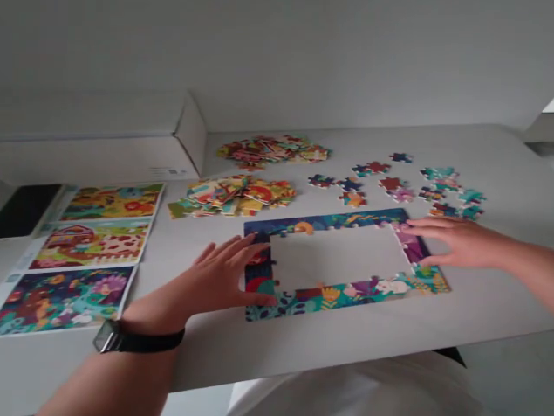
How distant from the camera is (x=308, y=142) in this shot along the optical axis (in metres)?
0.717

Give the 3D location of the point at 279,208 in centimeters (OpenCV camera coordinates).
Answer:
(0.9, 0.4, 55.1)

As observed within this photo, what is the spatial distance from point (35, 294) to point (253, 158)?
0.491 meters

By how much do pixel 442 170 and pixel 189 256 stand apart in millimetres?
588

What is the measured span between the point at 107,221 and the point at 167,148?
1.184 feet

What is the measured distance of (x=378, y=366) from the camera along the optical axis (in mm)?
377

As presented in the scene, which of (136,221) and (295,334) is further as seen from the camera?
(136,221)

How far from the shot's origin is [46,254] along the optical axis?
53.4 cm

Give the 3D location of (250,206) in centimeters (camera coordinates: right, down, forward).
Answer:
(-4.6, -0.1, 55.8)

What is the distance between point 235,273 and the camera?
386 mm

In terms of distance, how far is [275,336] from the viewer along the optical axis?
356 mm

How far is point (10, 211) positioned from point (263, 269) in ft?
1.800

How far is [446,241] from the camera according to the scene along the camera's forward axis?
1.179 feet

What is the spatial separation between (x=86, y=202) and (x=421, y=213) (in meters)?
0.651

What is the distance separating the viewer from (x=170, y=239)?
0.519 m

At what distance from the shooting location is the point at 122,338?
30.2cm

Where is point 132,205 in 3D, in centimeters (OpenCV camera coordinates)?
(-26.5, 0.0, 59.5)

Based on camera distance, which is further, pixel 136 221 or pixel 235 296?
pixel 136 221

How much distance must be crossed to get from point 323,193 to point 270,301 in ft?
1.012

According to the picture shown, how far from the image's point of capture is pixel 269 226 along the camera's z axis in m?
0.519
